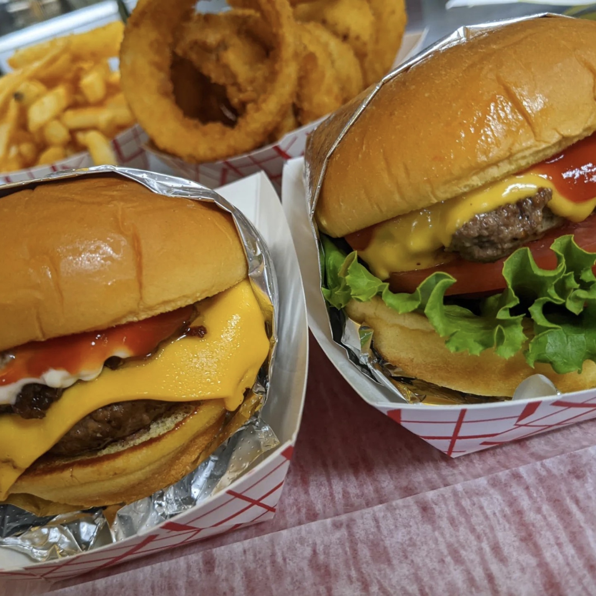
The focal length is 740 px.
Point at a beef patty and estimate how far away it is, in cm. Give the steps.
Position in the image: (110, 425)
Endpoints: (48, 452), (173, 403)
Size in the image = sqrt((173 - 48)^2 + (452 - 403)^2) = 134 px
Real size: about 4.4 cm
Distance from the camera = focal length * real size / size in the image = 740 * 4.4 / 134 = 24.3 cm
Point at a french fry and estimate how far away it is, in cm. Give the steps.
Position in the image: (75, 46)
Endpoints: (8, 60), (122, 36)
Size in the image = sqrt((122 - 8)^2 + (60 - 36)^2) = 116 px
Real size: about 6.4 cm
Distance from the camera = focal length * real size / size in the image = 740 * 6.4 / 116 = 40.8 cm
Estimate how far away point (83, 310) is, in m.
0.228
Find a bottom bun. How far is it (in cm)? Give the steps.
Position in the image: (123, 464)
Endpoints: (7, 501), (222, 424)
Size in the image = sqrt((222 - 7)^2 + (501 - 424)^2) = 228 px
Real size: about 7.6 cm
Distance from the camera = focal length * real size / size in the image = 740 * 7.6 / 228 = 24.7 cm
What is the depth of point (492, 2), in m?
0.436
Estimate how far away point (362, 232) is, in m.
0.258
